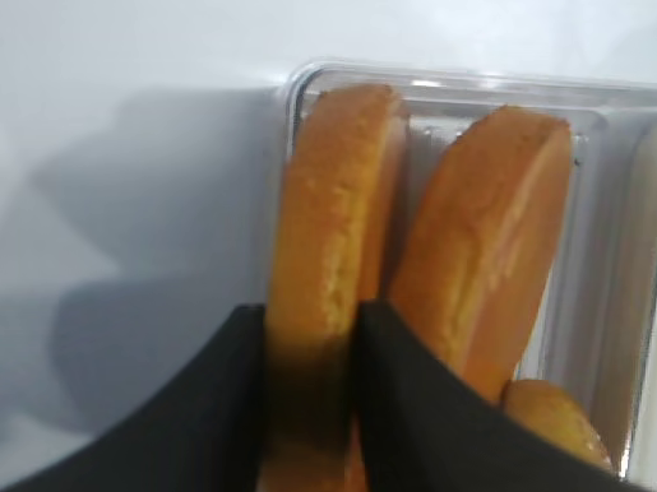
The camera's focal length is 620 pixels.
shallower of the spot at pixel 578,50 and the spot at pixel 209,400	the spot at pixel 209,400
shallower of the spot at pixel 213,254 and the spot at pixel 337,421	the spot at pixel 337,421
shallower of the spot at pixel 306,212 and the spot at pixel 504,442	the spot at pixel 504,442
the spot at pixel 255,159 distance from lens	18.5cm
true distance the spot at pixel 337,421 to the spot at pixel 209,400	3.5cm
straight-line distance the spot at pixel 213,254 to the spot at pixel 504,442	13.0cm
